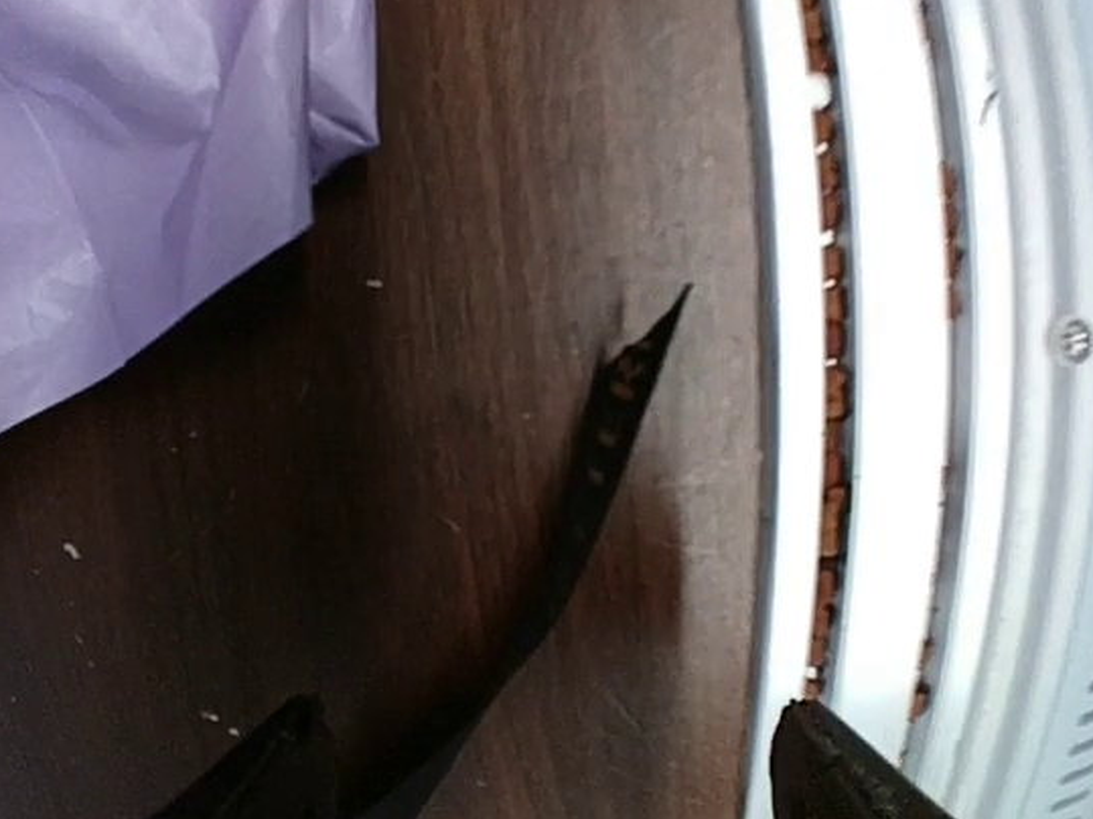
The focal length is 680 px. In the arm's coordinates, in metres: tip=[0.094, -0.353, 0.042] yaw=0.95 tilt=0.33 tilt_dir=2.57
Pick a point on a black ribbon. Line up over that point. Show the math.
Black ribbon: pixel (589, 489)
Where the gripper would land: (557, 628)
Gap right in the image ≈ 0.006 m
Gap up in the image ≈ 0.029 m
Image right, in the arm's axes = (cos(yaw), sin(yaw)) = (cos(0.95), sin(0.95)) = (0.582, 0.813)
Image up, in the arm's axes = (-sin(yaw), cos(yaw)) = (-0.813, 0.582)
Move = gap right × image right + gap up × image up = 0.006 × (0.582, 0.813) + 0.029 × (-0.813, 0.582) = (-0.020, 0.022) m
New position = tip + move = (0.094, -0.353) + (-0.020, 0.022) = (0.074, -0.331) m
Length of the move = √((-0.020)² + 0.022²) = 0.030 m
Lined up already (within 0.02 m)? 0.030 ≥ 0.02, so no
